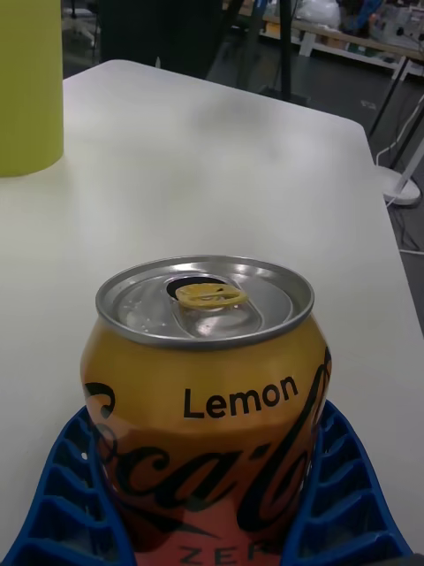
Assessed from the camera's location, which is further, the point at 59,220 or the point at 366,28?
the point at 366,28

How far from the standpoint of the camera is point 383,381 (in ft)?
0.927

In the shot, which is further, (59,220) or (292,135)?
(292,135)

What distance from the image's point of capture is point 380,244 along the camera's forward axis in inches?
17.11

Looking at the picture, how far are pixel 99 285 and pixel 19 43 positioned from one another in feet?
0.800

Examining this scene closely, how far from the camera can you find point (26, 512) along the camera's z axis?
18.0 centimetres

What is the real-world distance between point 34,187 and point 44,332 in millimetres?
215

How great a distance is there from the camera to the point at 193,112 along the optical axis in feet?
2.159

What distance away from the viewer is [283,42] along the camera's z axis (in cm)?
138.4

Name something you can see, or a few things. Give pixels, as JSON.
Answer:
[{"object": "can", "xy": [208, 398]}]

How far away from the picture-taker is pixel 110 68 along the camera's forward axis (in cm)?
76.7

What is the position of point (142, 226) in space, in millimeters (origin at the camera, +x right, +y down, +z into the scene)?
(-74, -63, 378)

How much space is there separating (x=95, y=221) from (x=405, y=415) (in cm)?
33.6

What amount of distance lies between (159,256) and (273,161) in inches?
12.42

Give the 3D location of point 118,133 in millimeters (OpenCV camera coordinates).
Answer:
(-143, -236, 537)

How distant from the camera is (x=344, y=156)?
0.630 meters

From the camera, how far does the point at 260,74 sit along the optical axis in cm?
366.2

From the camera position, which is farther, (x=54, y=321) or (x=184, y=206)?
(x=184, y=206)
